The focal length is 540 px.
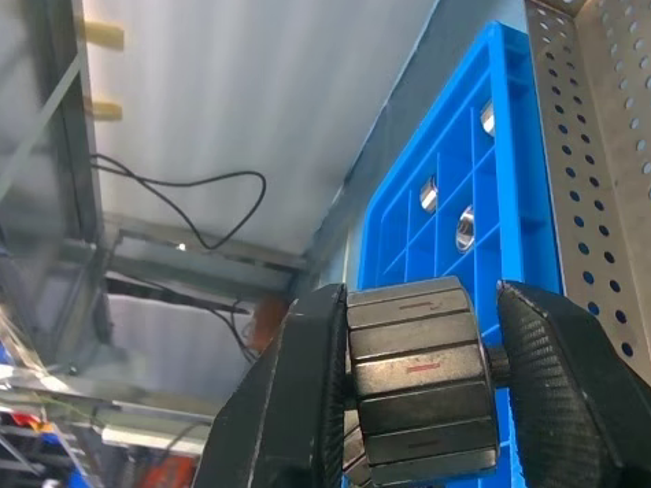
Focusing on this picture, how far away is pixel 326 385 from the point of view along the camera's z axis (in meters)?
0.070

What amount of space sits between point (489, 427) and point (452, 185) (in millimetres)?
325

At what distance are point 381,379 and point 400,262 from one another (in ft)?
1.200

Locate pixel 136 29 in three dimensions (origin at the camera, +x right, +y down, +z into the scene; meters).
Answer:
(-0.249, -0.284, 0.729)

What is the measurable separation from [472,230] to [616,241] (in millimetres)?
105

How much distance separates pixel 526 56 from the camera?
307 millimetres

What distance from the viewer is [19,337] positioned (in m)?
0.794

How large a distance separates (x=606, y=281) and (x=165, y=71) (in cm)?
70.8

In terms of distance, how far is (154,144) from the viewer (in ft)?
2.972

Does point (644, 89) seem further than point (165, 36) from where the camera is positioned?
No

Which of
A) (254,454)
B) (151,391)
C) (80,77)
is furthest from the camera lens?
(151,391)

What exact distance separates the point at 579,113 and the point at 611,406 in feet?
0.872

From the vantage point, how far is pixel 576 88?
0.300m

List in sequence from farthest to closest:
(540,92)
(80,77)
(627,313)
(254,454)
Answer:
(80,77), (540,92), (627,313), (254,454)

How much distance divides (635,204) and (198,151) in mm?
769

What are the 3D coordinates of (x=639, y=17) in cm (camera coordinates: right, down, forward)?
(17.5, -12.7, 29.0)

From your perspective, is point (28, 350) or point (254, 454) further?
point (28, 350)

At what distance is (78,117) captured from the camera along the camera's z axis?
2.537ft

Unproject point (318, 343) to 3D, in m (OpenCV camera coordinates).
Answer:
(-0.001, 0.014, 0.078)

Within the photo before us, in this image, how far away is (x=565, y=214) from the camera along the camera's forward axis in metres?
0.245

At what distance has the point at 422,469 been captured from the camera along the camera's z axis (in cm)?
9.1

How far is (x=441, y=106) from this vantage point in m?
0.393

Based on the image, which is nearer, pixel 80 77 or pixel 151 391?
pixel 80 77
